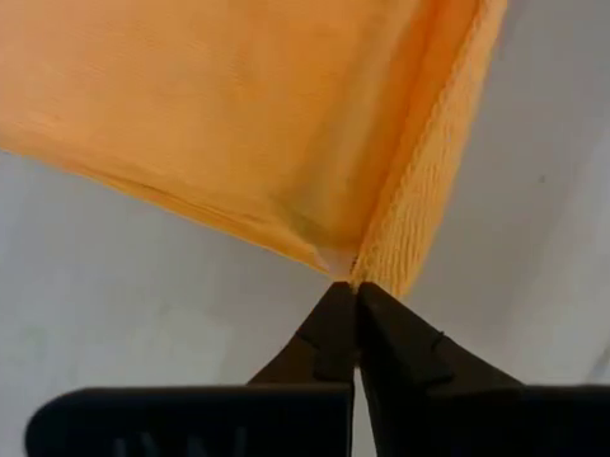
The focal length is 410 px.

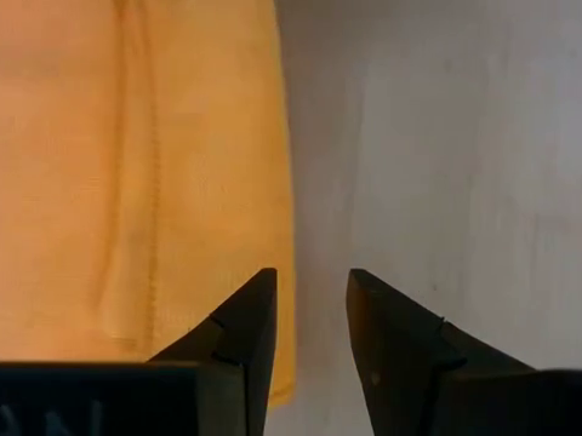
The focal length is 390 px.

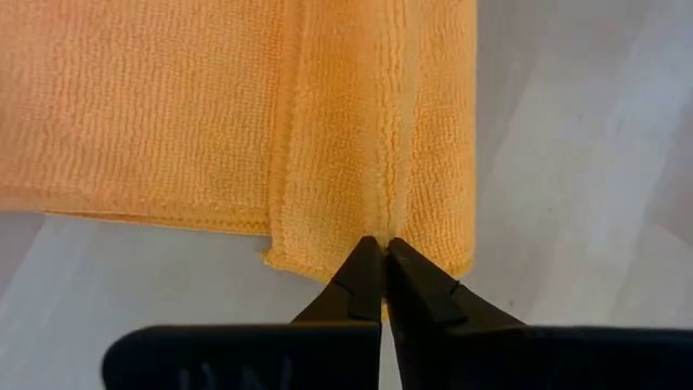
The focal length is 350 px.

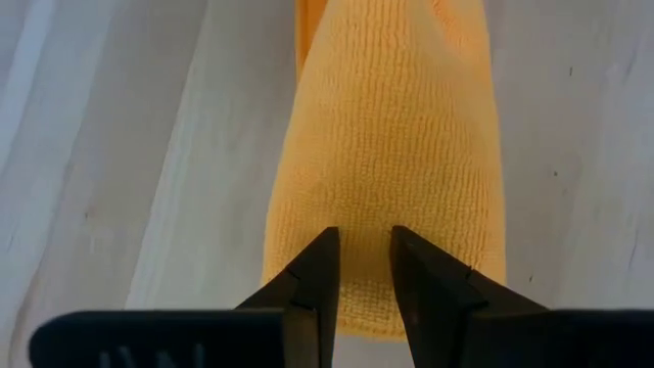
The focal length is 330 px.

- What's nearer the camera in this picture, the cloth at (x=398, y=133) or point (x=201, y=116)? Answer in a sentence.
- Out of the cloth at (x=398, y=133) and point (x=201, y=116), closest to the camera is the cloth at (x=398, y=133).
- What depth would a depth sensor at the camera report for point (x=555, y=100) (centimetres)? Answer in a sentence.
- Looking through the camera, point (x=555, y=100) is about 14.9cm away.
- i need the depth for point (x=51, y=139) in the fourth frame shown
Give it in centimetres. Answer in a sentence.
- Measured from the camera, point (x=51, y=139) in the fourth frame shown is 16.4cm away.
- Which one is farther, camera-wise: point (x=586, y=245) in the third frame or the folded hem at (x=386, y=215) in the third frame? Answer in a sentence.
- Out of point (x=586, y=245) in the third frame and the folded hem at (x=386, y=215) in the third frame, the one further from the camera is point (x=586, y=245) in the third frame.
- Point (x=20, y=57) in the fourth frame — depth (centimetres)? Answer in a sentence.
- Seen from the camera, point (x=20, y=57) in the fourth frame lies at a depth of 16.9cm.
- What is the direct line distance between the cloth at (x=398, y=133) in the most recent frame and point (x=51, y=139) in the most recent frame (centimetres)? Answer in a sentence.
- The distance from the cloth at (x=398, y=133) in the most recent frame to point (x=51, y=139) in the most recent frame is 17.0cm.
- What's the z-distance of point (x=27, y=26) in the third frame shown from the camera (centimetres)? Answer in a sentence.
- Point (x=27, y=26) in the third frame shown is at a depth of 10.5cm.
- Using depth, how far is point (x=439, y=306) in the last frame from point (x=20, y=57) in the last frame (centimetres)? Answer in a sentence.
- The distance separating point (x=439, y=306) in the last frame and point (x=20, y=57) in the last frame is roughly 22.7cm.
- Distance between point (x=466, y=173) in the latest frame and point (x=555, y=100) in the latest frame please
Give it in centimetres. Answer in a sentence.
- The segment joining point (x=466, y=173) in the latest frame and point (x=555, y=100) in the latest frame has a length of 6.3cm.
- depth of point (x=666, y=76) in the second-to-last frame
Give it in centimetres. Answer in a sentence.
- As far as I can tell, point (x=666, y=76) in the second-to-last frame is 17.9cm from the camera.
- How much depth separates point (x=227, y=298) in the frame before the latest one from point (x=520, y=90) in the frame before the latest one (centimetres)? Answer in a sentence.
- From the viewpoint, point (x=520, y=90) in the frame before the latest one is farther than point (x=227, y=298) in the frame before the latest one by approximately 3.1cm.
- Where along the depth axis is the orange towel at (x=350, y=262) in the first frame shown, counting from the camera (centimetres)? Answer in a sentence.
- The orange towel at (x=350, y=262) in the first frame shown sits 15.0cm from the camera.
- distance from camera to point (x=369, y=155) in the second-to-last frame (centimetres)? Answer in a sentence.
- In camera coordinates, point (x=369, y=155) in the second-to-last frame has a depth of 11.8cm.
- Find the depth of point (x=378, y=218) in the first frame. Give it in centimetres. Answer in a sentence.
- The image puts point (x=378, y=218) in the first frame at a depth of 14.7cm.
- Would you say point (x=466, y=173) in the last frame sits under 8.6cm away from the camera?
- no
